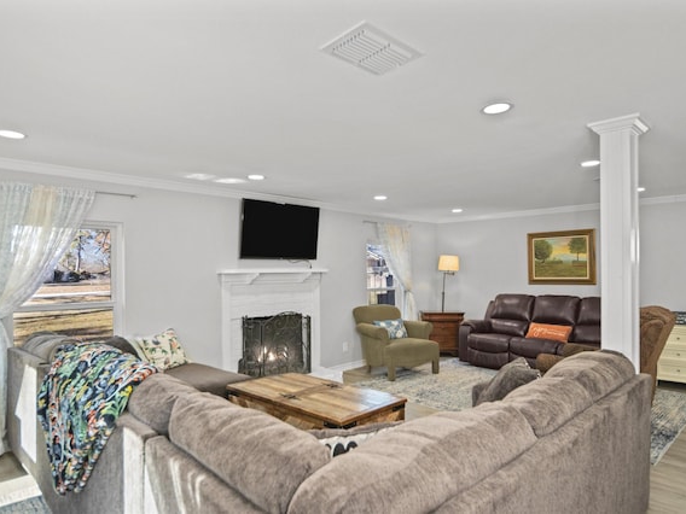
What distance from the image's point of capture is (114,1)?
1438 mm

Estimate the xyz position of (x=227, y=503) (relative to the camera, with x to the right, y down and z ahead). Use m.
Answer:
(-0.30, 0.64, 1.18)

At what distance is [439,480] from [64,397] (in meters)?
1.92

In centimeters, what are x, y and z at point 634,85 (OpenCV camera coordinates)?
(137, -81, 212)

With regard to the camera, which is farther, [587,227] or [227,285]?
[587,227]

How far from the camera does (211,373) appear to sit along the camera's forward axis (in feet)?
12.6

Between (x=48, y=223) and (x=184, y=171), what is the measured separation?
1.14 metres

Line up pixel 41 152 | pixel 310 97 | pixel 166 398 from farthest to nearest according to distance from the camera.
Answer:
pixel 41 152 > pixel 310 97 > pixel 166 398

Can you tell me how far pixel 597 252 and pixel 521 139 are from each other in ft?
13.2

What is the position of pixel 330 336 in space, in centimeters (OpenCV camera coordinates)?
(-17, 105, 598)

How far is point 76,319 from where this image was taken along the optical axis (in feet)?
13.0

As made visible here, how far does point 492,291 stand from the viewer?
23.8 feet

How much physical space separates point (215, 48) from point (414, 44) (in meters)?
0.77

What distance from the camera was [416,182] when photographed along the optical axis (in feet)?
14.9

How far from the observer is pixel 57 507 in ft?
8.09

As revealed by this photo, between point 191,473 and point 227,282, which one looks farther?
point 227,282

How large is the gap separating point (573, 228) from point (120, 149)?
5.81m

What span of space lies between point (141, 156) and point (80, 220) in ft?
3.10

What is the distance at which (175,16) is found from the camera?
1515mm

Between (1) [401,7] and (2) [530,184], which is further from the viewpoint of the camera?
(2) [530,184]

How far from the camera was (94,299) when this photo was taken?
13.3 ft

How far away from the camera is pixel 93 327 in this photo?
4056mm

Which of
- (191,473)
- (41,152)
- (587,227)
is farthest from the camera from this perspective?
(587,227)
